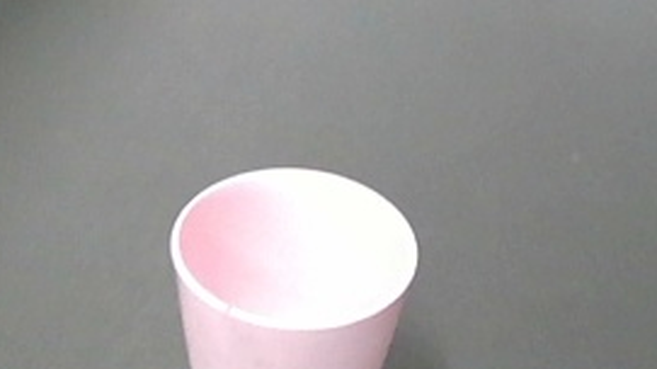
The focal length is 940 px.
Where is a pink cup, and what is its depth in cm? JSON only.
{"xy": [294, 263], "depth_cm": 32.9}
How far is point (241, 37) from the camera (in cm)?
57.3
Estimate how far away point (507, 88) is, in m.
0.553
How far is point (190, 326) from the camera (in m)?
0.284
